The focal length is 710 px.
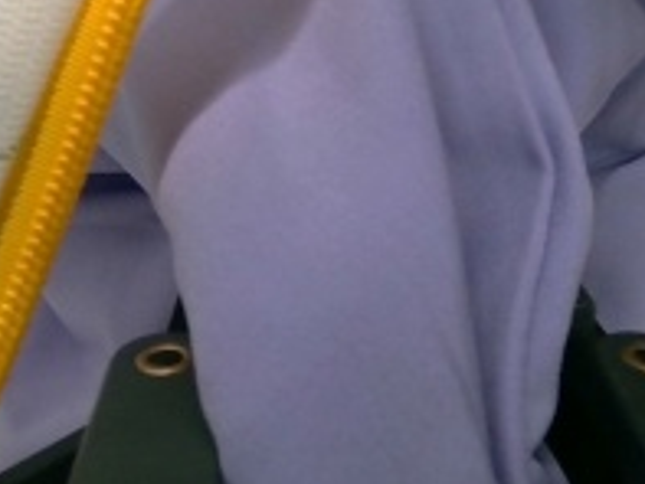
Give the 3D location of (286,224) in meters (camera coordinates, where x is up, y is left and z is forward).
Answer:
(0.002, 0.003, 0.065)

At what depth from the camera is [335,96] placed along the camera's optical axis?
2.71 inches

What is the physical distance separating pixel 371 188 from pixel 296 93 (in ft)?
0.040

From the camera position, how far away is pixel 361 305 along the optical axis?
0.064 m

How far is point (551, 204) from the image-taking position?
0.249 ft

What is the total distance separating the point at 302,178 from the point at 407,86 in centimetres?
1.4

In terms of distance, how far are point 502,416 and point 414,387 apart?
0.012 meters

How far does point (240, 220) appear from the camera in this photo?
6.7 centimetres

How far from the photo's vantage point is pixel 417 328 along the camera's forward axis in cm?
6.5

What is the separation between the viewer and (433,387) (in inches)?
2.58

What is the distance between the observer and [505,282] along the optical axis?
75mm

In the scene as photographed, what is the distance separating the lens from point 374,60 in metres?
0.070

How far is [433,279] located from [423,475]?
0.69 inches

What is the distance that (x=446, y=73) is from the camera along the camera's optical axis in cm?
7.6

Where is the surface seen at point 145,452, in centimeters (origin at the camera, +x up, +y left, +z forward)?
(-1.8, 1.5, 6.1)

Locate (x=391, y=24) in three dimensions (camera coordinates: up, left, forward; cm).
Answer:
(2.2, -0.7, 7.1)
